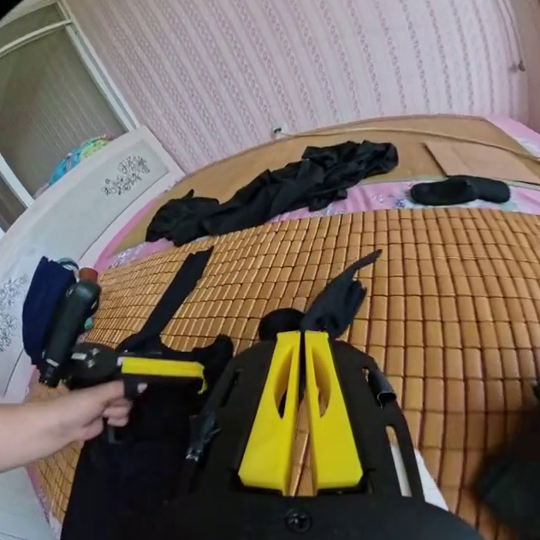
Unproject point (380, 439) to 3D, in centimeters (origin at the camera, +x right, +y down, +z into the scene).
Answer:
(3.2, 4.8, 5.3)

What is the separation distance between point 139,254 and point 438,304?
1.104 meters

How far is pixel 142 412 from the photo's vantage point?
35.2cm

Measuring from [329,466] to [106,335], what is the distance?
80.0 centimetres

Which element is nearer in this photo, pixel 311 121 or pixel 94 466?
pixel 94 466

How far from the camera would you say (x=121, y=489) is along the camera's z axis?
0.791 feet

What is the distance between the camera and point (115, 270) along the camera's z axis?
1041 millimetres

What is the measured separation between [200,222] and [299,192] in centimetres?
34.7

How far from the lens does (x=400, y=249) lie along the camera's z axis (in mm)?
401

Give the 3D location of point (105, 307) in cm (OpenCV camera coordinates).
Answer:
(-62.1, 10.5, 79.2)

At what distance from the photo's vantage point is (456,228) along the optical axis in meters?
0.387

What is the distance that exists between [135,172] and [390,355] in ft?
6.374

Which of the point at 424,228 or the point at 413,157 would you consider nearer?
the point at 424,228

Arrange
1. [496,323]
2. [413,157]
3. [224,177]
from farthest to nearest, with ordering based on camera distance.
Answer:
[224,177], [413,157], [496,323]

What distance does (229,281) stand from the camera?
20.85 inches

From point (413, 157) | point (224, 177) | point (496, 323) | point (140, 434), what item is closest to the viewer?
point (496, 323)

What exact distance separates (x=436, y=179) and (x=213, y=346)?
2.203ft

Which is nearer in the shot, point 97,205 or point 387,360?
point 387,360

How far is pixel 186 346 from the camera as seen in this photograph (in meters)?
0.444

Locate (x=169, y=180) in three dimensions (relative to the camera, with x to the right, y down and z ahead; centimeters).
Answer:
(-80.0, -73.8, 183.3)

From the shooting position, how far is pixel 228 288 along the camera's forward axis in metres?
0.514

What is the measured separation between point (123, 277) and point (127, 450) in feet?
2.450

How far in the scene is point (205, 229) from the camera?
0.782 meters
